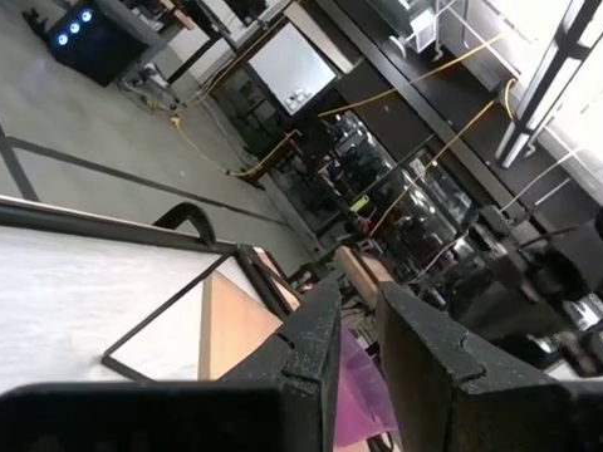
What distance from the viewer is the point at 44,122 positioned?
2.158m

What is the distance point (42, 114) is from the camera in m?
2.183

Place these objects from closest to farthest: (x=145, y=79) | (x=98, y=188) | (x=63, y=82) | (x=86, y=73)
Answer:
(x=98, y=188), (x=63, y=82), (x=86, y=73), (x=145, y=79)

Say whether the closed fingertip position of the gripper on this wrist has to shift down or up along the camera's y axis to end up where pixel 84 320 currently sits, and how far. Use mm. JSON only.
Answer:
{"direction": "down", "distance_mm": 73}

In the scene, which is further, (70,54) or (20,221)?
(70,54)

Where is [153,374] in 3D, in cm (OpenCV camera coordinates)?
(-15.4, 15.7, 43.3)

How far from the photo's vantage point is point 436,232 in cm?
403.3

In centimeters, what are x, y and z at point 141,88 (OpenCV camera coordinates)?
(-136.5, -117.7, 355.6)

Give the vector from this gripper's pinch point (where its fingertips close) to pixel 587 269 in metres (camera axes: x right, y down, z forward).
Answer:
(0.232, 0.017, 0.229)

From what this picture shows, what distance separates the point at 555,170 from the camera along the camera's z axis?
13.360 ft

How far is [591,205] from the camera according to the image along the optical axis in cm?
394.9

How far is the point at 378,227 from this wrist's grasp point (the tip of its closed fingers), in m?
4.058

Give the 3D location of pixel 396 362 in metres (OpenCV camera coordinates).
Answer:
(0.021, 0.029, 0.086)

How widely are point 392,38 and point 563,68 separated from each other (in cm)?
257.3

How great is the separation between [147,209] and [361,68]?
3057 mm

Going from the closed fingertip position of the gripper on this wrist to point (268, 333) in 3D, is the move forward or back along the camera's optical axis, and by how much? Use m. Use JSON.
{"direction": "forward", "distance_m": 0.257}

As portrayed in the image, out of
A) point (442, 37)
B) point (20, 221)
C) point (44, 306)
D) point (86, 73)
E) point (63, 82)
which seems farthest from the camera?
point (442, 37)

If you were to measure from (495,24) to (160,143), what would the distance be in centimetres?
319.6

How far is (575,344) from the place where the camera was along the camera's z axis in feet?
1.181

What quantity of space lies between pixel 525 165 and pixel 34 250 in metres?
4.609

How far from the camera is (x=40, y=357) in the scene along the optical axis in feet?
1.130

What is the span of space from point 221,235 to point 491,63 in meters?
3.316

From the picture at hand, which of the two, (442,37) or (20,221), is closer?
(20,221)

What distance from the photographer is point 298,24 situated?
4645 millimetres

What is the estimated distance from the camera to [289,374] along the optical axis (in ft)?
0.198

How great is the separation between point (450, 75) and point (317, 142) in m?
1.634

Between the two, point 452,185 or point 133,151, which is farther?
point 452,185
